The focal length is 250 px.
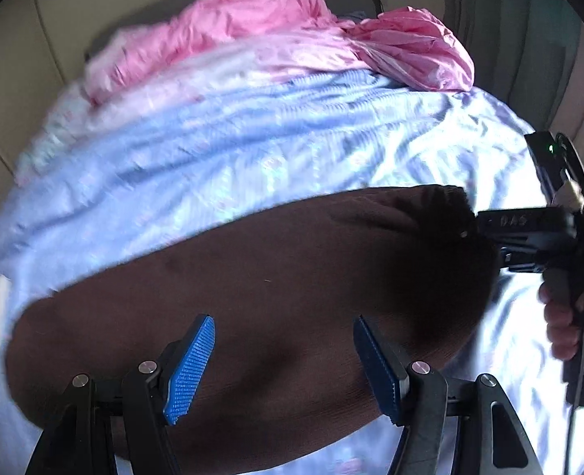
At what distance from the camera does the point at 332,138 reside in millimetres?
309

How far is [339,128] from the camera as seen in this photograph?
322mm

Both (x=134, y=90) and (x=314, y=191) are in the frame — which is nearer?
(x=314, y=191)

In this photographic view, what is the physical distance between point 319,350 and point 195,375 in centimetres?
9.4

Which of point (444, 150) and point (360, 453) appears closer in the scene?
point (360, 453)

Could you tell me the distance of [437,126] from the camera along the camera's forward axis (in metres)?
0.322

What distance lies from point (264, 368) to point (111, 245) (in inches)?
9.08

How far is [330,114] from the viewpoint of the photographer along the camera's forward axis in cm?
32.1

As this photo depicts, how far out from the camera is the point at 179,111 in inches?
14.33

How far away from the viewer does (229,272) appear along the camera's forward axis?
0.647 feet

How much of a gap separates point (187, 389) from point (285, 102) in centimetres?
41.7

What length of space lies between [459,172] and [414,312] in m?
0.226

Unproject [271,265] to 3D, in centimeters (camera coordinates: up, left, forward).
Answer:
(-2.2, 1.6, 19.8)

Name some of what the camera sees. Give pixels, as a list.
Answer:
- crumpled pink duvet (279, 28)

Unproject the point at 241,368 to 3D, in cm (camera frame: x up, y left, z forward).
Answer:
(-8.8, 3.4, 15.0)

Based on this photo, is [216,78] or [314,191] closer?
[314,191]

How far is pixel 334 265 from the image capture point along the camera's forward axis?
0.194m

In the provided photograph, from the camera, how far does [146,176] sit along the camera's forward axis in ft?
0.971
